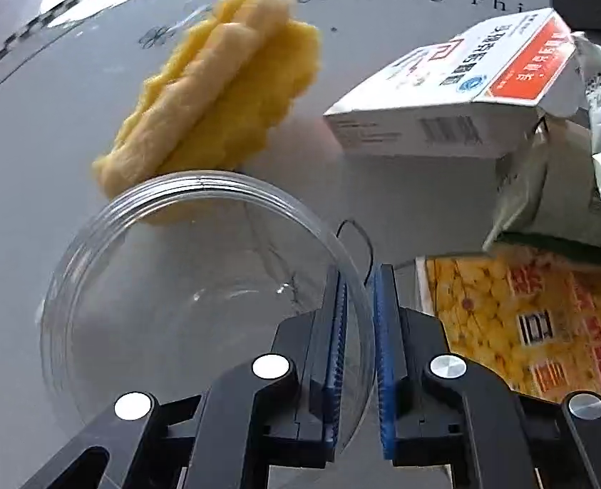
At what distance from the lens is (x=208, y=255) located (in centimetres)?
17.4

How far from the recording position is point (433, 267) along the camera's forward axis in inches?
4.80

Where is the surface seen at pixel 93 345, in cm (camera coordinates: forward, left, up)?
(16.1, 8.4, -4.2)

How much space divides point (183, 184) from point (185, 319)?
54mm

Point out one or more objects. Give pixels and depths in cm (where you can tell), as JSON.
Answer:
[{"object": "clear plastic cup", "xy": [204, 293]}, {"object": "yellow sponge", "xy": [218, 101], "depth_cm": 16.2}, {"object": "yellow corn packet", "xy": [560, 343], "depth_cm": 10.2}, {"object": "white-and-red box", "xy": [453, 93]}, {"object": "green packet", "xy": [560, 200], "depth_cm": 11.0}]

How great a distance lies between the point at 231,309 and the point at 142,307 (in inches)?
1.46

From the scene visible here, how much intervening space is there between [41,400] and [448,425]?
0.526 feet

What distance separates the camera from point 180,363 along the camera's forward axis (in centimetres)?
15.6

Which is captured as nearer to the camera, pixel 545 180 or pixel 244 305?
pixel 545 180

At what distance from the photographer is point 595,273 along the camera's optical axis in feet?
0.357

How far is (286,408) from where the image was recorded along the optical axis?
7.7cm

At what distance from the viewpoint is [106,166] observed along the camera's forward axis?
161 mm

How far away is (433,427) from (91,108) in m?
0.235

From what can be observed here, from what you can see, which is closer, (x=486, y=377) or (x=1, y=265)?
(x=486, y=377)

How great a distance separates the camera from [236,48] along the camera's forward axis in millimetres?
156

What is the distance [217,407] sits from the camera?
2.81 inches

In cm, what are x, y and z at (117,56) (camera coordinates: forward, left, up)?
(24.4, 11.9, 11.3)

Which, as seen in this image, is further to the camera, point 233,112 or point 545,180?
point 233,112
